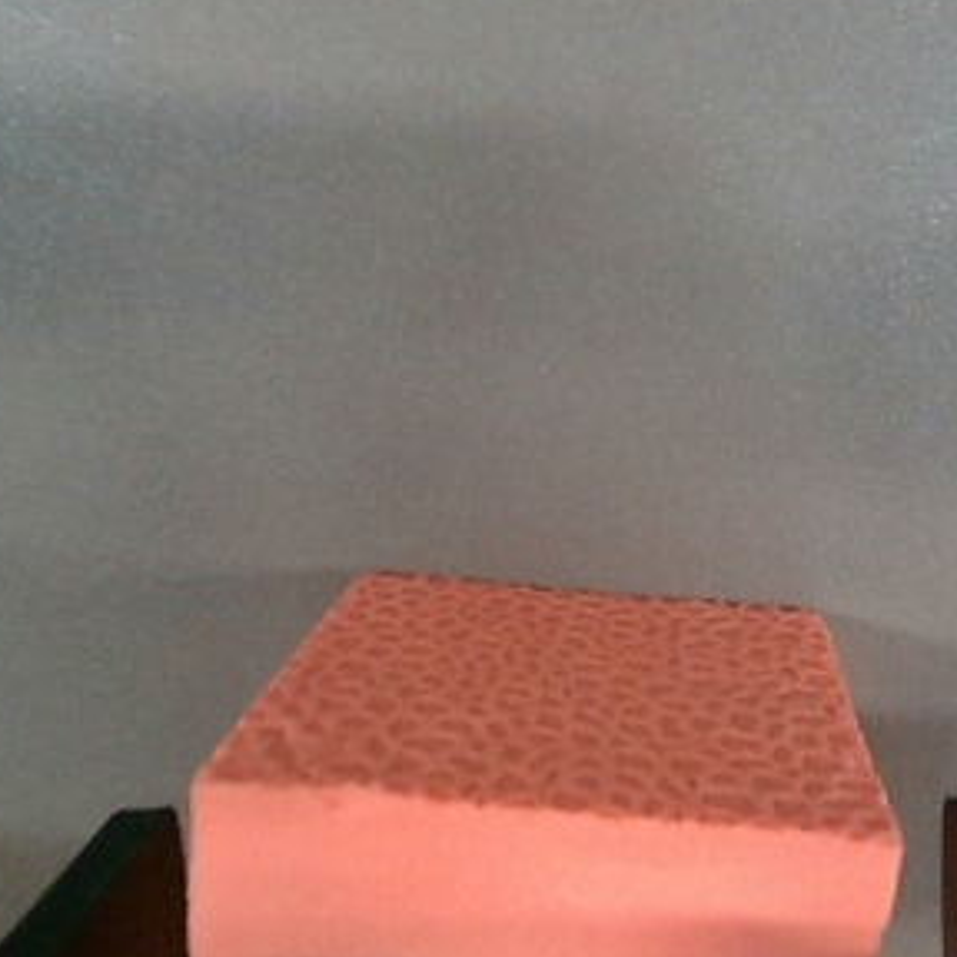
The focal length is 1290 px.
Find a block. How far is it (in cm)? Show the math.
Position in the image: (549, 852)
Edges: (194, 862), (898, 862)
Apparent size = 898 − 194 = 704 px
Actual size ≈ 5.9 cm
Distance from the camera = focal length × actual size / apparent size = 1290 × 5.9 / 704 = 10.8 cm
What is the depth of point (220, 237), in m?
0.158
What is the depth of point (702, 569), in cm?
16.4
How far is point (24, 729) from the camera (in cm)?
16.6
